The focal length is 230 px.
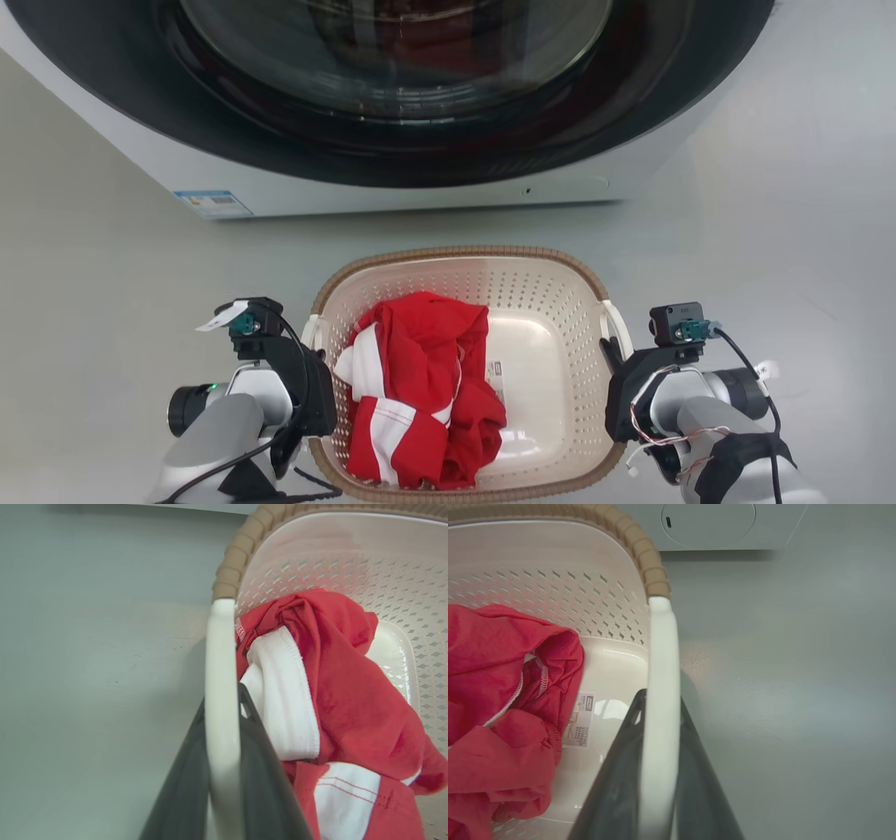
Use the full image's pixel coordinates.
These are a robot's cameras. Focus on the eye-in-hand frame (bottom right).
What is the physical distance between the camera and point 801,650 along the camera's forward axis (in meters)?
0.22

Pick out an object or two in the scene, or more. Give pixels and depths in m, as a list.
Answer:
- bottom label [580,720]: 0.219 m

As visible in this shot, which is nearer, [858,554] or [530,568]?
[530,568]

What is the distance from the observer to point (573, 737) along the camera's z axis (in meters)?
0.21

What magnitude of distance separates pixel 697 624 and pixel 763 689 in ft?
0.28

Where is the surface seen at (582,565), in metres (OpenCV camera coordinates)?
(-0.063, -0.075, 0.165)

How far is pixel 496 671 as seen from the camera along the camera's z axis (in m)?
0.17

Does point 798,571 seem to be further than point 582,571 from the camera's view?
Yes

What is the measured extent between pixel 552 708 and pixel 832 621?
285mm

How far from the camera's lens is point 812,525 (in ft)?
0.84

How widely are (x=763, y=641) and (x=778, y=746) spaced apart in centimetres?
9.8

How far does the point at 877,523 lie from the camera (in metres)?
0.25

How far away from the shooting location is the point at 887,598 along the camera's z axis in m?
0.24

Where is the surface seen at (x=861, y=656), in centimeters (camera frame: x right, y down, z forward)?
(18.1, -1.5, 21.9)

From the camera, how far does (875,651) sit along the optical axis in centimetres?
22.0

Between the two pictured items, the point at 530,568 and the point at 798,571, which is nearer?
the point at 530,568

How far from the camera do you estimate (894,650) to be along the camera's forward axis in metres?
0.22

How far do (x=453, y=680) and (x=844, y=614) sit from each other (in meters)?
0.35
